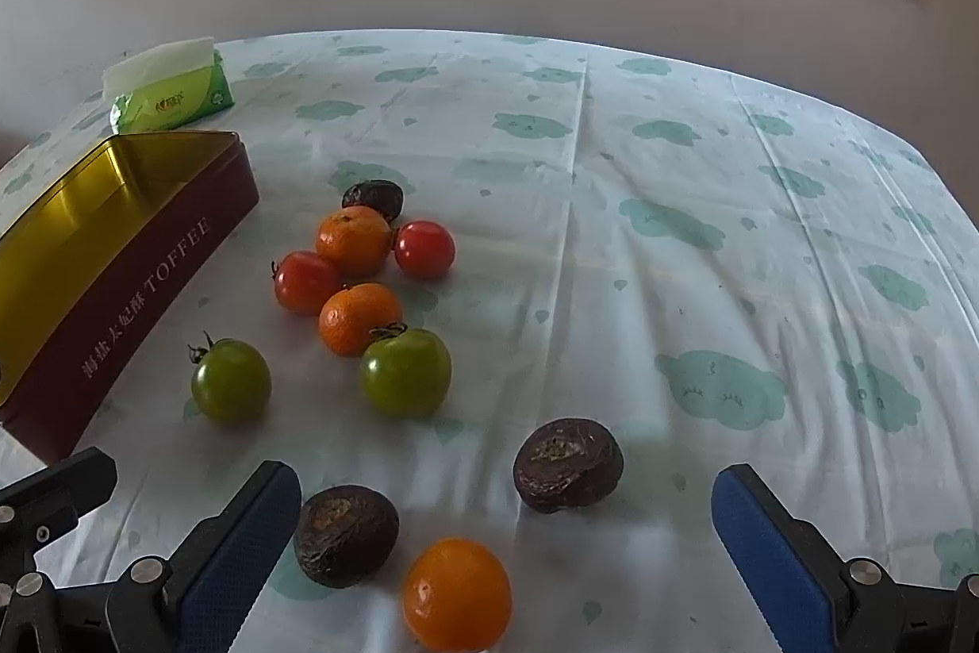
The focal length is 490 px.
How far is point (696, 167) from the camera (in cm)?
35.3
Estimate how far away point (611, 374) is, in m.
0.222
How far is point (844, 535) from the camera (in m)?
0.166
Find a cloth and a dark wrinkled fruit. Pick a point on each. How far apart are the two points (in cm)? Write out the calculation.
Cloth: at (711, 263), depth ≈ 27.6 cm
Dark wrinkled fruit: at (570, 464), depth ≈ 16.3 cm
Gap in the image plane ≈ 13.3 cm
Depth gap = 27.6 − 16.3 = 11.3 cm
Straight-line distance = √(gap in the image plane² + depth gap²) = √(13.3² + 11.3²) = 17.5 cm
